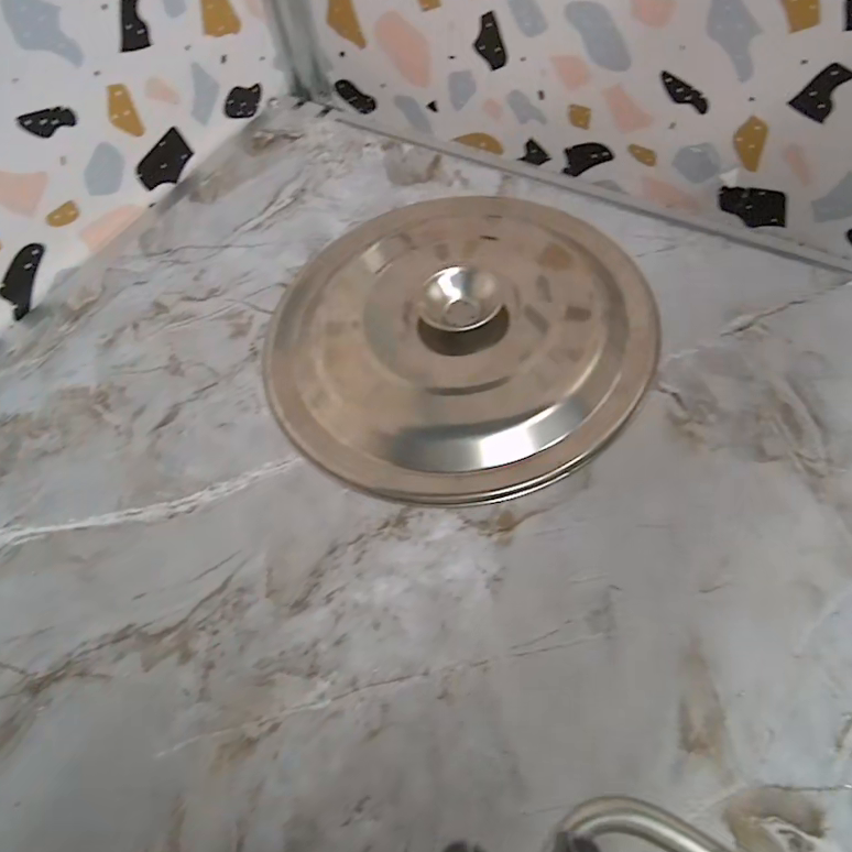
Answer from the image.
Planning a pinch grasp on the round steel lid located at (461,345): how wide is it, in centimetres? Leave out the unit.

25.7

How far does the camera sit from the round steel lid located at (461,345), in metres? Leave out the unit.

0.466

